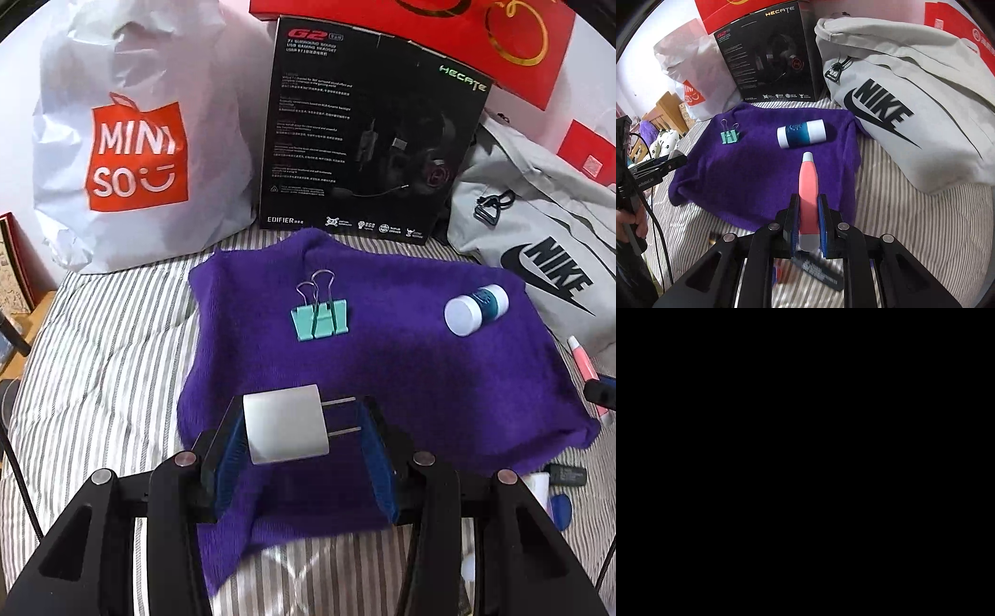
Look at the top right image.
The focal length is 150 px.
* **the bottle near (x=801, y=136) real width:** 0.036 m
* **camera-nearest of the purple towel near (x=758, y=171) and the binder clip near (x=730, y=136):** The purple towel
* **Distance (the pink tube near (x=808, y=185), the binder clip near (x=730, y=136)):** 0.236 m
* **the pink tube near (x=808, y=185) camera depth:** 0.120 m
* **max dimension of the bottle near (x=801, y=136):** 0.076 m
